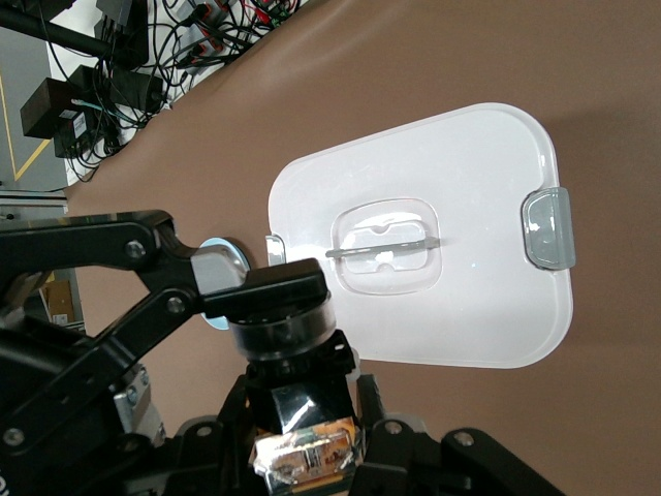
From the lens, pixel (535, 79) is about 45.8cm away.
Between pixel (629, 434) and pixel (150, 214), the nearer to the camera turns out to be pixel (150, 214).
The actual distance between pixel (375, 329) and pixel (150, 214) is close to 33.6cm.
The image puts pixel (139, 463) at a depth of 10.4cm.
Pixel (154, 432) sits 14.1cm from the camera.
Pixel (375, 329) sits 42.9cm from the camera.
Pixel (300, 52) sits 66.1cm from the camera.
